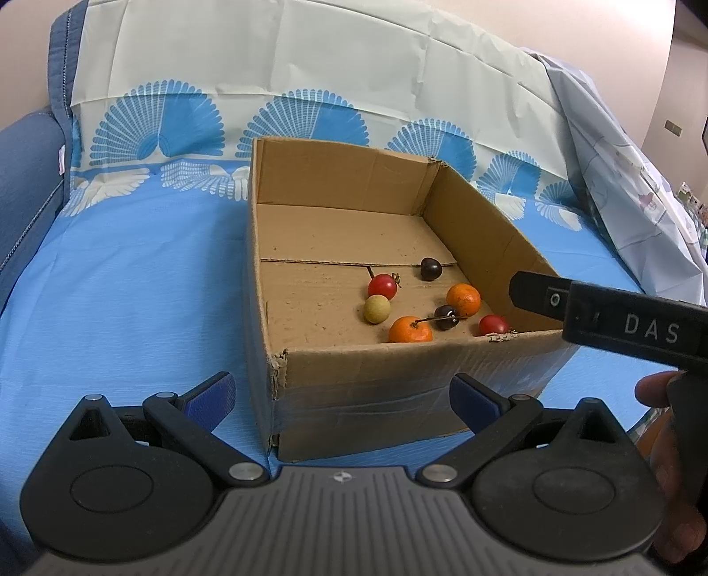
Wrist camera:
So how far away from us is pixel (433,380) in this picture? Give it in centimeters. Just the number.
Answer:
19.7
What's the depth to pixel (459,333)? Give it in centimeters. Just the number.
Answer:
34.1
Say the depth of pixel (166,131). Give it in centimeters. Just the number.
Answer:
49.5
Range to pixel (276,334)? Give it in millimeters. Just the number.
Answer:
301
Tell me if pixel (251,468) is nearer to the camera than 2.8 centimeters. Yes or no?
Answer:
No
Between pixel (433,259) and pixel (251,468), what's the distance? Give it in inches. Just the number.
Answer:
14.7
